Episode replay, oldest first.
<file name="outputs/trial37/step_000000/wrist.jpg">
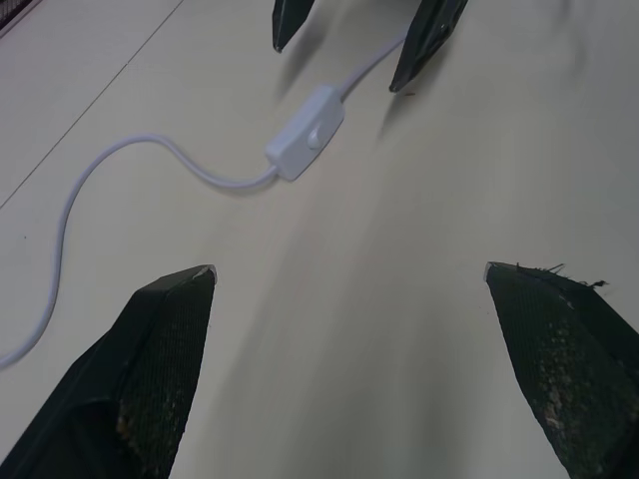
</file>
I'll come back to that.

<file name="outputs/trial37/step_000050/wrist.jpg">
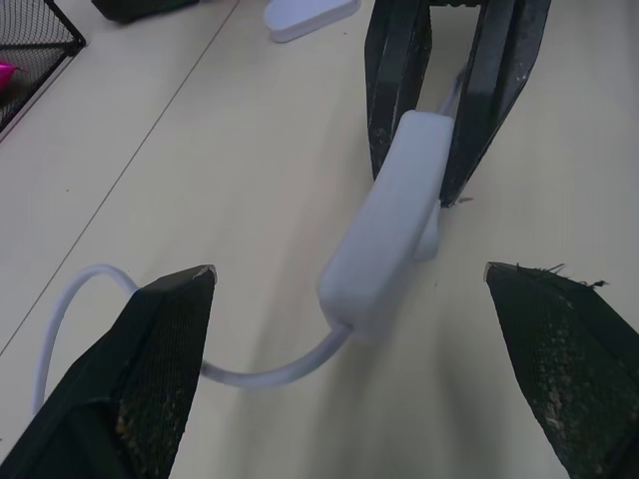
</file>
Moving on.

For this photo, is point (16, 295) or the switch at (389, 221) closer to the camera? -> switch at (389, 221)
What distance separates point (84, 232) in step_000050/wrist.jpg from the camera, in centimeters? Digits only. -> 26.9
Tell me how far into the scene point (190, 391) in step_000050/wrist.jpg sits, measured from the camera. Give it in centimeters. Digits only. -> 8.3
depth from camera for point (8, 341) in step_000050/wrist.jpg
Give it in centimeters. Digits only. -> 24.0
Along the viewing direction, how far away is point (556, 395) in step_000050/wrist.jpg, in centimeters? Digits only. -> 7.3
